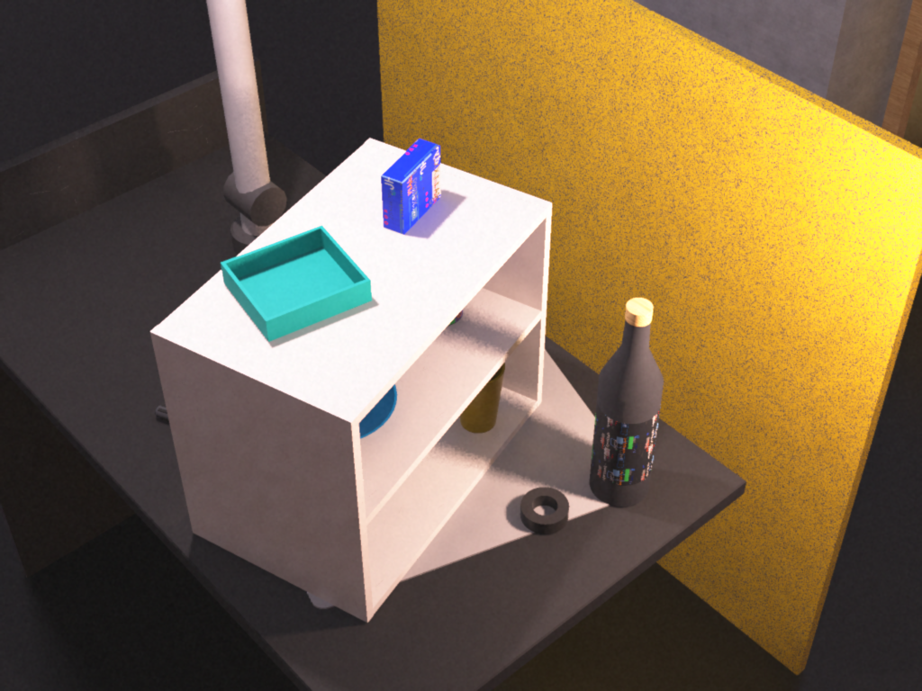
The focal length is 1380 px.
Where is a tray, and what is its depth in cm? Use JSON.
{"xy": [296, 282], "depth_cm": 152.2}
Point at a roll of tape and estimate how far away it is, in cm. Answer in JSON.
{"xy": [540, 520], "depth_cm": 168.6}
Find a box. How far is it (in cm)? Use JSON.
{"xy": [411, 186], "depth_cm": 155.9}
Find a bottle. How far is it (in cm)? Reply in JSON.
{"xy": [627, 414], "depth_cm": 161.4}
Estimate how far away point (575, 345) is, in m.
2.417
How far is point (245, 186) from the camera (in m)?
2.011
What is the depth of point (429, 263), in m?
1.551
